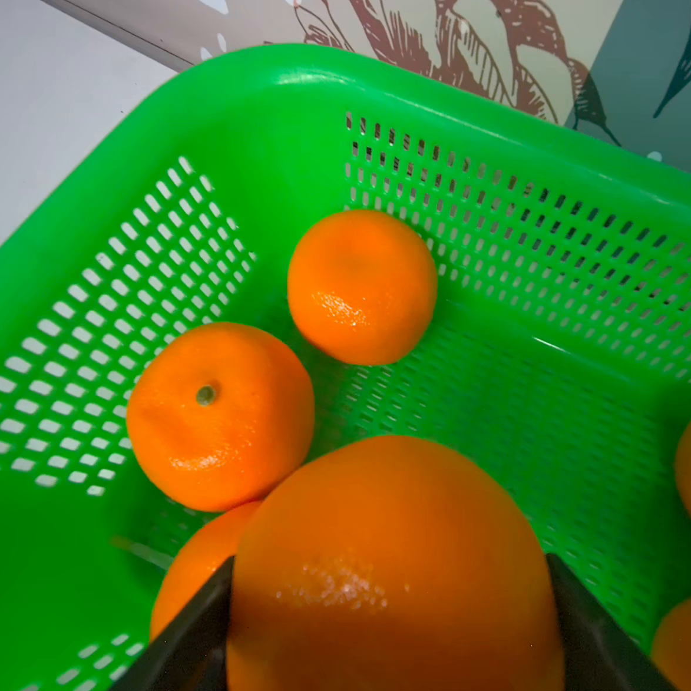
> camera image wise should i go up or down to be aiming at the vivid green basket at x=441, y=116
up
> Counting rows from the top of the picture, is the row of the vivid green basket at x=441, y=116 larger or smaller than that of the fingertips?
smaller
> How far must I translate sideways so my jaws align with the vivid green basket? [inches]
right by 0.8
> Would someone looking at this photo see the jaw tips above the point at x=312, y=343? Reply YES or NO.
NO
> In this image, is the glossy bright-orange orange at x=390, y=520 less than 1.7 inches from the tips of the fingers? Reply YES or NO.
YES
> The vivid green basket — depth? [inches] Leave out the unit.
6.6
